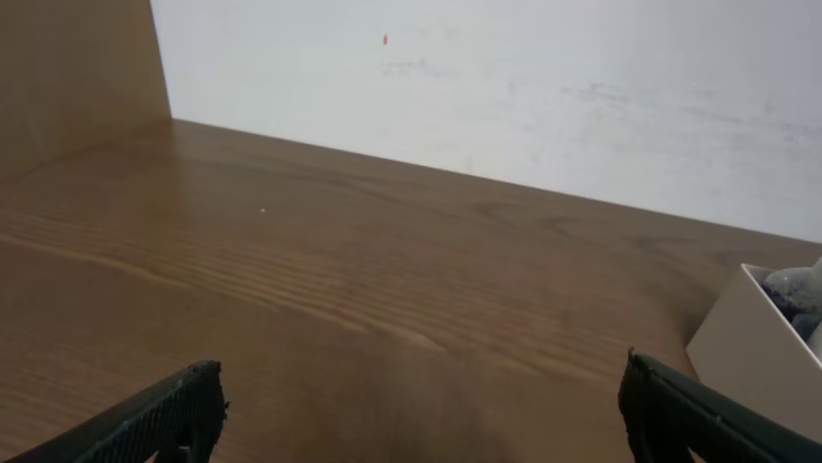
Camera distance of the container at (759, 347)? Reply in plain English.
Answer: The range from the camera to the container at (759, 347) is 26.5 cm.
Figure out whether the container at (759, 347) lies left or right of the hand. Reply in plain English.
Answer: With respect to the fingers, the container at (759, 347) is located on the right.
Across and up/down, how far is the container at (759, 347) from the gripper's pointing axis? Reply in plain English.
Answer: The in-plane displacement from the gripper axis to the container at (759, 347) amounts to 22.2 cm right and 11.1 cm down.
